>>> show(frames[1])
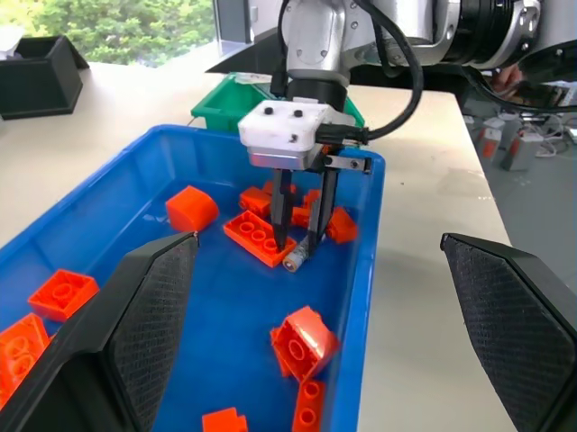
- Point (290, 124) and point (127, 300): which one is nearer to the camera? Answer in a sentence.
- Point (127, 300) is the nearer one.
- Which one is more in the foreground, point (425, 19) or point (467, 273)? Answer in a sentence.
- I'd say point (467, 273).
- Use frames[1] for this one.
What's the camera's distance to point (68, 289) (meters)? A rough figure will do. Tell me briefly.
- Around 0.24 m.
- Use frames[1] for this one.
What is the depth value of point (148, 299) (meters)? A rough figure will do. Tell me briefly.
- 0.07 m or so.
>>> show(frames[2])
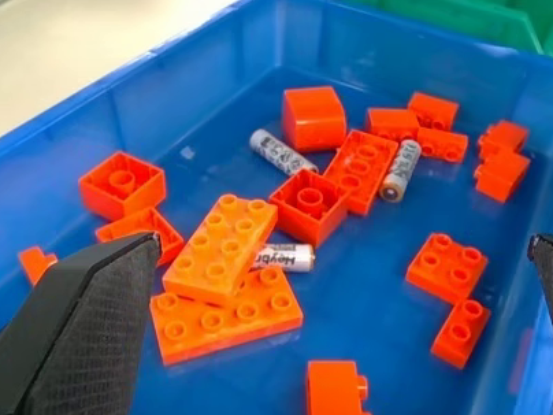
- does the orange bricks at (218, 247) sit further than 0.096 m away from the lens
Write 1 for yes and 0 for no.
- 1
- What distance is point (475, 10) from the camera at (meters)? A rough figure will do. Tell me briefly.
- Depth: 0.33 m.
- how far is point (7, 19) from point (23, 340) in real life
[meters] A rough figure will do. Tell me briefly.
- roughly 0.46 m
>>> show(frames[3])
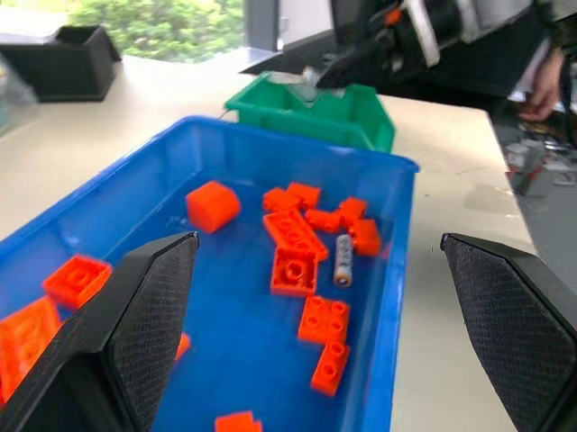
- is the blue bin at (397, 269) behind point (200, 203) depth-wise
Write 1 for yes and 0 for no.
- 0
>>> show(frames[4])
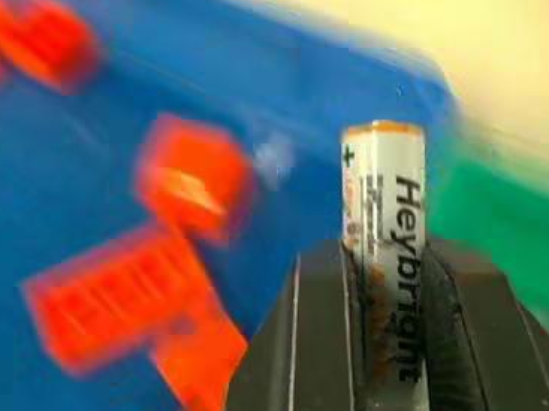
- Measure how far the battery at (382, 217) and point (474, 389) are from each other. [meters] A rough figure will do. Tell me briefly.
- Around 0.03 m, point to point.
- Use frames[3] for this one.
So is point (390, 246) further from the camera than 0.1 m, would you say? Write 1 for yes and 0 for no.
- 1
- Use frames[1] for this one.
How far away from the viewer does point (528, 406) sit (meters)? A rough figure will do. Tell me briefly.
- Approximately 0.06 m.
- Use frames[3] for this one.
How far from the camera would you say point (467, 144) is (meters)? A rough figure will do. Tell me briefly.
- Estimated at 0.51 m.
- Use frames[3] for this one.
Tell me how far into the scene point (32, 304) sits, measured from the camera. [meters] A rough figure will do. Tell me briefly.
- Close to 0.20 m.
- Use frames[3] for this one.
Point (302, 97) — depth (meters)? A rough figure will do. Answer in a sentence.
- I'd estimate 0.42 m.
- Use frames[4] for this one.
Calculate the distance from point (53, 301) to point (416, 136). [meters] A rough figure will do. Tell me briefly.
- Looks like 0.16 m.
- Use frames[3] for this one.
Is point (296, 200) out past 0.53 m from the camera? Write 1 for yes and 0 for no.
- 0
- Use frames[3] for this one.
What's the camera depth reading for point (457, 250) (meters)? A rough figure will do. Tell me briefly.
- Roughly 0.09 m.
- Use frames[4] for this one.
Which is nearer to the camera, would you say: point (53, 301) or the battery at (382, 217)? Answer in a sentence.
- That's the battery at (382, 217).
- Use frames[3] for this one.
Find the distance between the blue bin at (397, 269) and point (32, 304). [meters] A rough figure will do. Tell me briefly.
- ~0.21 m
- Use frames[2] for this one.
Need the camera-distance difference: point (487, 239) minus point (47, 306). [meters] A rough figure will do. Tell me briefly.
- 0.20 m.
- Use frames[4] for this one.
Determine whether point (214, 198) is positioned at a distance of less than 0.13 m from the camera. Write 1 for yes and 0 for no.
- 0
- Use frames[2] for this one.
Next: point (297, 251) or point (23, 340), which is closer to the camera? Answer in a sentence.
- Point (23, 340) sits closer.
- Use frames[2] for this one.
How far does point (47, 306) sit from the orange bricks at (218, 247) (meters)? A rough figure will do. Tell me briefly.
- Somewhere around 0.16 m.
